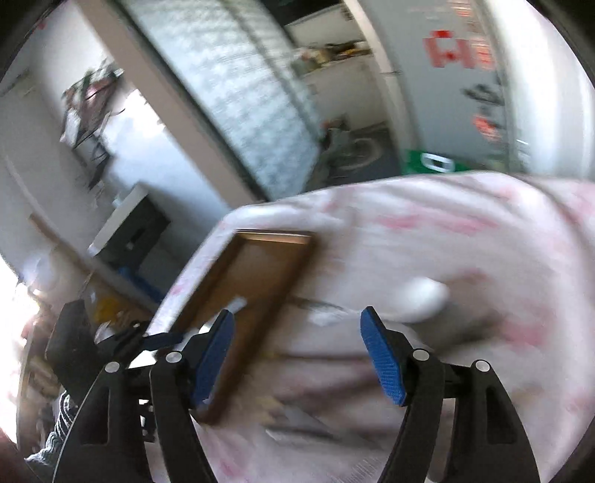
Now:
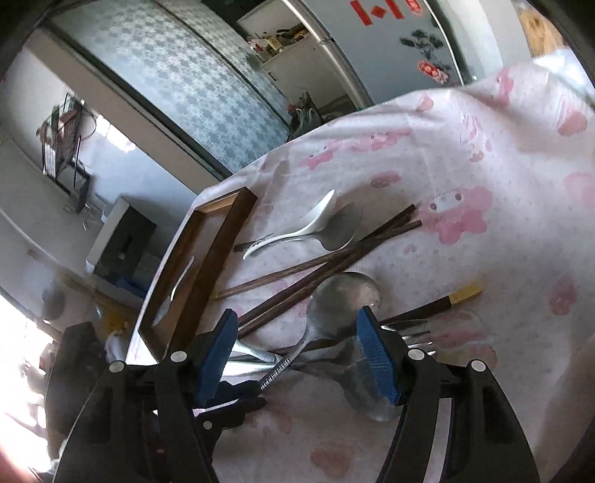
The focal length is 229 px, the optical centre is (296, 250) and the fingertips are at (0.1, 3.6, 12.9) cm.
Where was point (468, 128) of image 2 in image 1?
[549, 239]
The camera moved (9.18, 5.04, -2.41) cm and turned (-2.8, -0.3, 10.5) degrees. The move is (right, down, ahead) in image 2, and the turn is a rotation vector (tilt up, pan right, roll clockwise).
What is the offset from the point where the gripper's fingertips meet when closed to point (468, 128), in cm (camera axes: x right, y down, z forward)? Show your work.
Same point in image 1: (549, 239)
Lens distortion: too large to triangulate
Depth by eye ≈ 14.5 cm
Right of the camera ≈ 16.0 cm
Down from the camera ≈ -11.4 cm
Offset = (right, down, depth) - fingertips = (16.0, -11.4, 14.5) - (0.1, 3.6, 12.9) = (15.9, -15.0, 1.6) cm
Between the fingers? no
